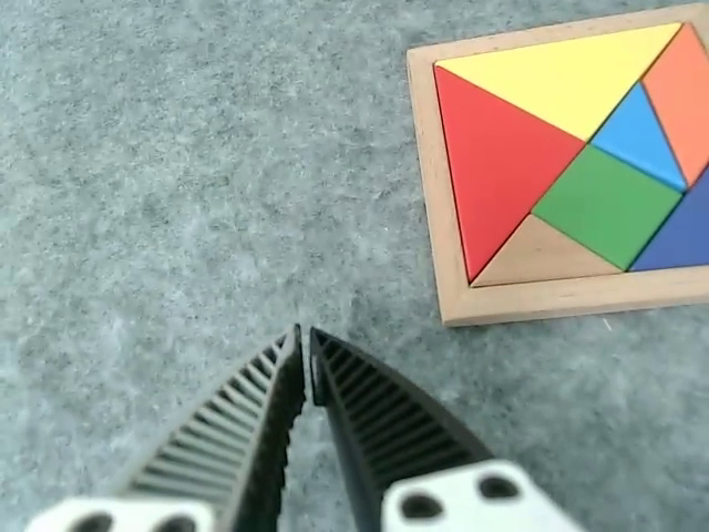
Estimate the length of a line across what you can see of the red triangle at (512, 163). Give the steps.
Real span ≈ 4.2 cm
Endpoints: (452, 174), (576, 153)
Apparent span = √((576 - 452)² + (174 - 153)²) = 126 px
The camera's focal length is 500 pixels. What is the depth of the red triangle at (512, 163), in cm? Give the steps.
Distance = focal length × real span / apparent span = 500 × 4.2 / 126 = 16.7 cm
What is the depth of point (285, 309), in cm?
17.5
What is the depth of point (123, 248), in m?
0.190
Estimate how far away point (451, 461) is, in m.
0.083
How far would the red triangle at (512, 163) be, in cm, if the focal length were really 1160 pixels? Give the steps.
Distance = focal length × real span / apparent span = 1160 × 4.2 / 126 = 38.7 cm
